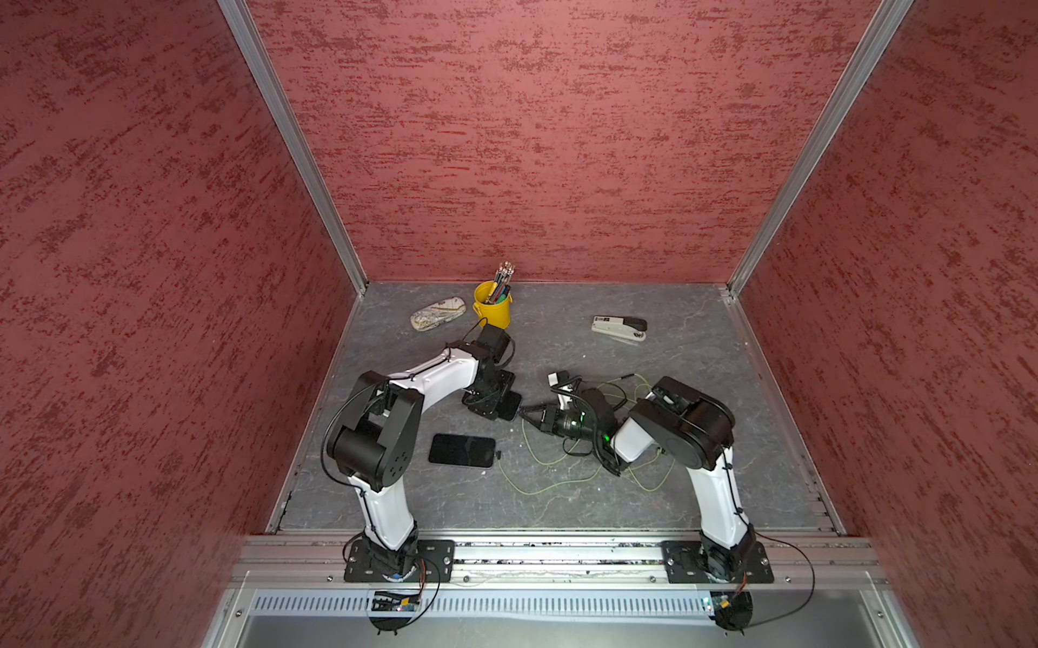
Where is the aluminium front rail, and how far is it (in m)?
(479, 558), 0.771 m
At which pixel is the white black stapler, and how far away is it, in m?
(626, 328), 1.086 m
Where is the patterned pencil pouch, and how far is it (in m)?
(431, 316), 1.111 m
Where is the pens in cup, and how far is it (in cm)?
(499, 295), 105.2 cm
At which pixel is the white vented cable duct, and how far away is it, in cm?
(346, 607), 71.3 cm
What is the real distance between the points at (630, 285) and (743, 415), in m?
0.492
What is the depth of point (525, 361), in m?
1.067
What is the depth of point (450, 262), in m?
1.214
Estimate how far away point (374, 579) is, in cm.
73.4
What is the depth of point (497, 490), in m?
0.846
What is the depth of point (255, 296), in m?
0.798
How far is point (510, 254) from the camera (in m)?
1.180
